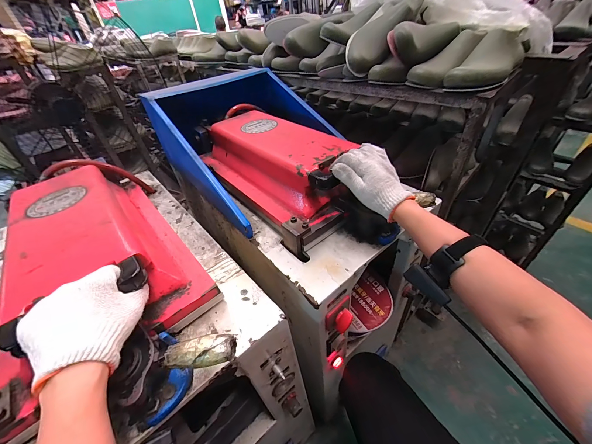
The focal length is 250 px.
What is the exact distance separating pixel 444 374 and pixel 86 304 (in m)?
1.327

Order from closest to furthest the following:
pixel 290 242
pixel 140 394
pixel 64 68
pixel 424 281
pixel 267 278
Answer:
pixel 140 394
pixel 424 281
pixel 290 242
pixel 267 278
pixel 64 68

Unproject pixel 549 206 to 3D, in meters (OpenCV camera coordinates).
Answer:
(1.196, -0.074, 1.193)

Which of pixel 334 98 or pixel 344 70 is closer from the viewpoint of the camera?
pixel 344 70

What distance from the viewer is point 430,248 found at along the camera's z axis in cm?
38.2

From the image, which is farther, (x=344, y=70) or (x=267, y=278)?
(x=344, y=70)

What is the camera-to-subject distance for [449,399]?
104.0 cm

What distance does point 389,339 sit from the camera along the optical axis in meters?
1.034

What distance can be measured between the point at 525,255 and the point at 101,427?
178.1 cm

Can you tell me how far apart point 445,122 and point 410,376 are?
1045mm

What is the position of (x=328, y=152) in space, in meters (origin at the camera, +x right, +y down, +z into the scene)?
(0.067, -0.143, 0.519)

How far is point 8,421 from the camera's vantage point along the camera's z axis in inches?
11.35

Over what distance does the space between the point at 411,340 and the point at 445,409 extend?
27.2 centimetres

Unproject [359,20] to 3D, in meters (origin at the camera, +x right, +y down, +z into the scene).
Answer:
(0.177, -0.561, 0.702)

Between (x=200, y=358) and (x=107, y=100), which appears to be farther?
(x=107, y=100)

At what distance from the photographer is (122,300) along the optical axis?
0.298m

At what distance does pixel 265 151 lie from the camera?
56.9 cm

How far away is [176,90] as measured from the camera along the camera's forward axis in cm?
73.1

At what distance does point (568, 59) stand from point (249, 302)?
873mm

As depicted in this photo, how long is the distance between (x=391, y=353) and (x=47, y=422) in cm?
122.3

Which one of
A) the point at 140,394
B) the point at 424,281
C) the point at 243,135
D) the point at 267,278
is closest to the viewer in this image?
the point at 140,394

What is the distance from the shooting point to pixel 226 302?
0.430 m

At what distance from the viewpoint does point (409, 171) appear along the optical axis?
70.1 cm
